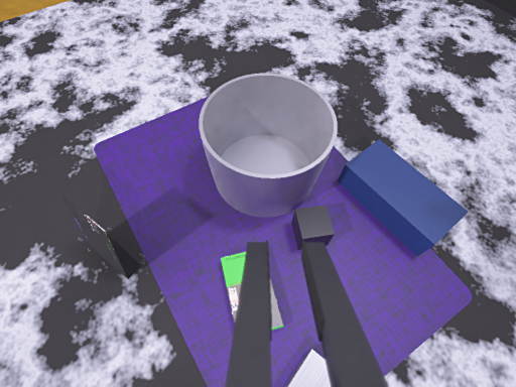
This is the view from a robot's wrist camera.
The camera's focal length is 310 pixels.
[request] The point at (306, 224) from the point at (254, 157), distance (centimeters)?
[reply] about 12.0 cm
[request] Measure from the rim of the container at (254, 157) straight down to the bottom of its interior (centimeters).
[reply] about 9.0 cm
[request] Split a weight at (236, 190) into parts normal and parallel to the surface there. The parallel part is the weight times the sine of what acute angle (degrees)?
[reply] about 86°
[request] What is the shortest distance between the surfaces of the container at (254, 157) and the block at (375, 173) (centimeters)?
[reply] about 2.5 cm
